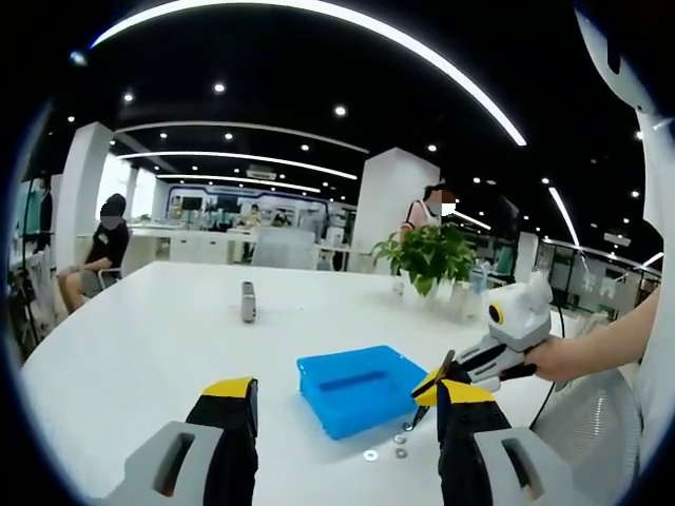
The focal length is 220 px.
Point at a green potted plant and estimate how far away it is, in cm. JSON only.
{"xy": [435, 253], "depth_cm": 71.6}
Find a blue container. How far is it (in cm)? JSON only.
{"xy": [357, 390], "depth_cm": 31.1}
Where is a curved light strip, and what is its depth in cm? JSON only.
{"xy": [500, 115], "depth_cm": 119.7}
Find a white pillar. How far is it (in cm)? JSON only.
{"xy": [397, 176], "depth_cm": 311.2}
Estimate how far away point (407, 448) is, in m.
0.203
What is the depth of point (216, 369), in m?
0.285
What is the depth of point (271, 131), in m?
3.289
